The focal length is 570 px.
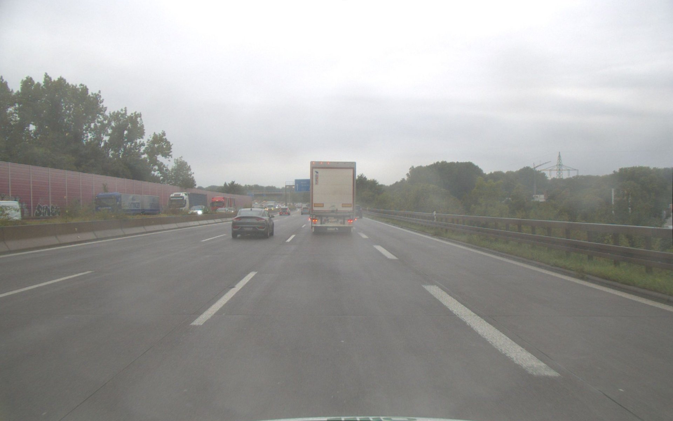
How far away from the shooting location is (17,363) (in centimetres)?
550

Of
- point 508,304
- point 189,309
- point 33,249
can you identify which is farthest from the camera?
point 33,249

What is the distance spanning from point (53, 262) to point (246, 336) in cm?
1100

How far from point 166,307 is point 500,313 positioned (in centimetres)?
509

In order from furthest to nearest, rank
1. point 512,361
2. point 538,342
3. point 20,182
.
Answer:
point 20,182, point 538,342, point 512,361

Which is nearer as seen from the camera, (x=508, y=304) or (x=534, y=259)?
(x=508, y=304)

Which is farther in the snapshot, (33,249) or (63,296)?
(33,249)

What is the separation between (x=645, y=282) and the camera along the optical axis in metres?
10.9

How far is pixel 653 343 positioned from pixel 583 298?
330 centimetres

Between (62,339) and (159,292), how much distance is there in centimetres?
369

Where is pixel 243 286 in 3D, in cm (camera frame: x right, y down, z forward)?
(-194, 150, 1117)

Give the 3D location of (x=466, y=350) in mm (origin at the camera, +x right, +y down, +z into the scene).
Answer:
(1363, 1492, 6197)

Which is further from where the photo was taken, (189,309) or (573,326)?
(189,309)

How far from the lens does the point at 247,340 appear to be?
21.6 feet

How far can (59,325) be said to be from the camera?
733 centimetres

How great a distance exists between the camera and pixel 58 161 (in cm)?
7142

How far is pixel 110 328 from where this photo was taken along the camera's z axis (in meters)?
7.22

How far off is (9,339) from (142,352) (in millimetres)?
1926

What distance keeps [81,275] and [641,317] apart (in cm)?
1118

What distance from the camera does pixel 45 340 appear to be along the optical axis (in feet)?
21.3

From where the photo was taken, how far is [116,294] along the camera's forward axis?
33.2 feet

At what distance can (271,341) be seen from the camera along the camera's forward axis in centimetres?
665

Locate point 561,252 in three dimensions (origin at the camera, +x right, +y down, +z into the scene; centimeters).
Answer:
(621, 121, 1605)
